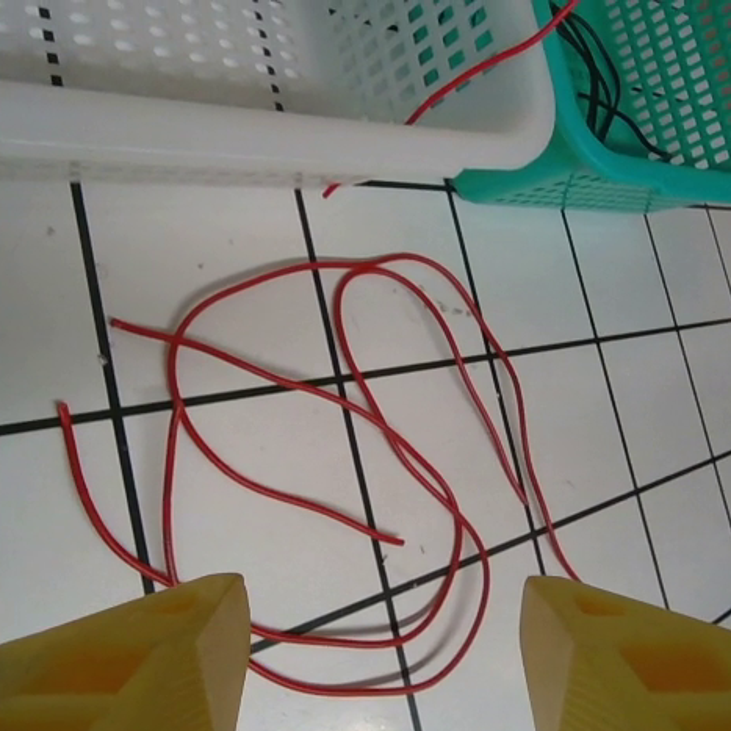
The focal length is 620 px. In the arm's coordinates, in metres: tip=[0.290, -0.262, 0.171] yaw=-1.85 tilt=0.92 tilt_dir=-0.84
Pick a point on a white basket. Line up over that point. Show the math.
White basket: at (285, 93)
Going straight down, the gripper lands at: (124, 577)
Gap right in the image ≈ 0.049 m
Gap up in the image ≈ 0.225 m
Image right, in the arm's axes = (cos(yaw), sin(yaw)) = (cos(-1.85), sin(-1.85)) = (-0.276, -0.961)
Image up, in the arm's axes = (-sin(yaw), cos(yaw)) = (0.961, -0.276)
Move = gap right × image right + gap up × image up = 0.049 × (-0.276, -0.961) + 0.225 × (0.961, -0.276) = (0.203, -0.109) m
Goal = tip + move = (0.290, -0.262) + (0.203, -0.109) = (0.493, -0.371) m
Length of the move = √(0.203² + (-0.109)²) = 0.230 m
Lined up already (within 0.02 m)? 0.230 ≥ 0.02, so no
